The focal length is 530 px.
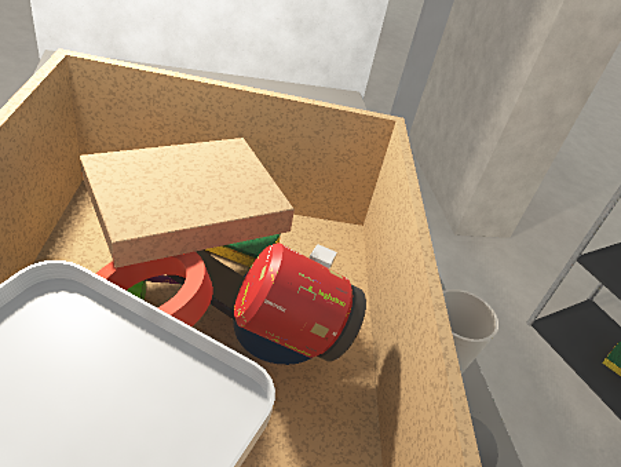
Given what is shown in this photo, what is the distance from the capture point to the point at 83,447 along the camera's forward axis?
0.342 meters

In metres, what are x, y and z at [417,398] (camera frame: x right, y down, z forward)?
(0.086, 0.133, 0.414)

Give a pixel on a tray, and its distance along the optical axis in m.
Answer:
(88, 412), 0.359 m

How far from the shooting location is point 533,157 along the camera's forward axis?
1.748 metres

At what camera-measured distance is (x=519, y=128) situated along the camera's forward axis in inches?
65.55

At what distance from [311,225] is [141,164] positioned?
0.272 m

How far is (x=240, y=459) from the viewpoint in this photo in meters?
0.339

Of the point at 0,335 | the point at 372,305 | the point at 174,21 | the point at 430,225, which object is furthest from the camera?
the point at 430,225

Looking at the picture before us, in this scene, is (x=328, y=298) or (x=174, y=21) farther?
(x=174, y=21)

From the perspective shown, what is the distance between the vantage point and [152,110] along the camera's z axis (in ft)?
2.154

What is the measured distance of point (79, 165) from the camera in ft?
2.305

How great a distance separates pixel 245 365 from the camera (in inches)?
15.41

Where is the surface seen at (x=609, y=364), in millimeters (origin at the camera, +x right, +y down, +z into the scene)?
(912, 398, 1537)

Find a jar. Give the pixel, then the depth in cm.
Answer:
(300, 303), 43.4 cm

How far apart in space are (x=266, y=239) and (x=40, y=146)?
0.257 metres

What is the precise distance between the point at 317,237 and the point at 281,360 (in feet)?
0.716

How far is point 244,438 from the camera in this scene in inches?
14.25

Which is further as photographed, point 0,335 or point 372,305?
point 372,305

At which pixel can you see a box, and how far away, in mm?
(182, 199), 497 mm

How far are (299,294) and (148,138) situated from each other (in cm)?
35.2
